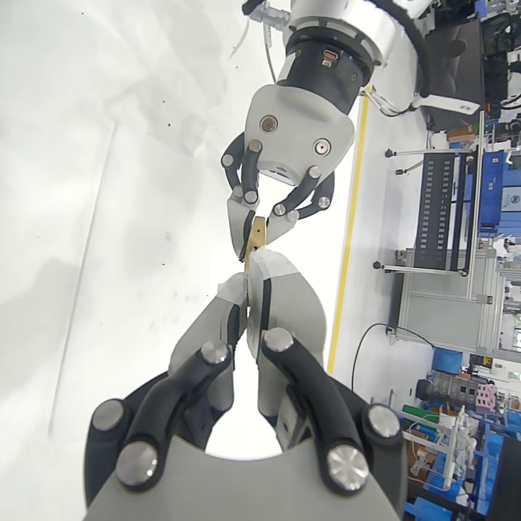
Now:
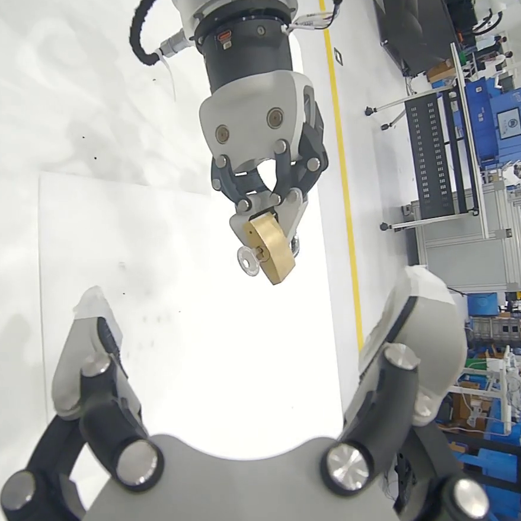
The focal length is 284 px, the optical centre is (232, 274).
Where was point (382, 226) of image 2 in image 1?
[375, 264]
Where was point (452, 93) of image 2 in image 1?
[470, 157]
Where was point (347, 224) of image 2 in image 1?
[344, 255]
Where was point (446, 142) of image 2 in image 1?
[453, 201]
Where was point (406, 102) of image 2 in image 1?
[425, 154]
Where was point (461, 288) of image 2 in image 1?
[432, 341]
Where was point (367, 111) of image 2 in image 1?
[387, 153]
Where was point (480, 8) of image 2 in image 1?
[514, 85]
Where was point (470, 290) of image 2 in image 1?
[440, 344]
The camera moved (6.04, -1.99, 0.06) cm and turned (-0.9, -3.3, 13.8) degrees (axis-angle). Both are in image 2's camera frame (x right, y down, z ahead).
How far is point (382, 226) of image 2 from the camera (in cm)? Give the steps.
Same point in image 1: (375, 264)
Lens distortion: small
Without the rotation = (375, 264) rotated by (0.9, 3.3, -13.8) degrees = (389, 222)
Disparity in x = 389 - 382 = 7 px, too small to triangulate
Estimated depth: about 264.9 cm
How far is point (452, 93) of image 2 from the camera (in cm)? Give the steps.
Same point in image 1: (470, 157)
Lens distortion: too large to triangulate
Estimated depth: about 229.9 cm
